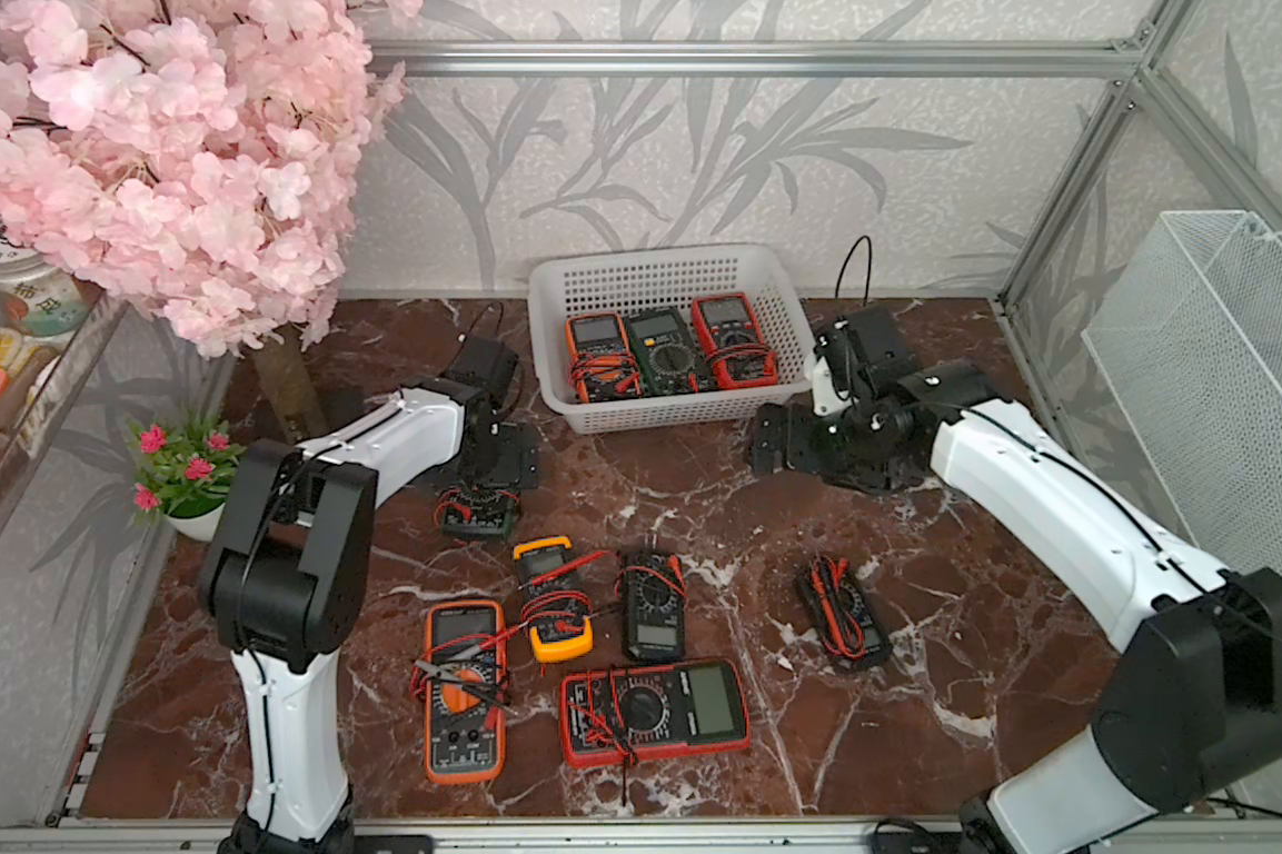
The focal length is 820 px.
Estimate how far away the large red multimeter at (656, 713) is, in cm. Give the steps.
Edges: (561, 721), (750, 705)
Actual span: about 19.3 cm
Apparent span = sqrt((750 - 561)^2 + (721 - 705)^2) = 190 px
Depth = focal length * actual span / apparent span = 820 * 19.3 / 190 = 83.3 cm
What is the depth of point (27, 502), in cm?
65.2
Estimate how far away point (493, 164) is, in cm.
110.6
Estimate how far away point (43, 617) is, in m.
0.853
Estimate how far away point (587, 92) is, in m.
1.025
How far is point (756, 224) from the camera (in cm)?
118.5
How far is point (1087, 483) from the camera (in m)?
0.527
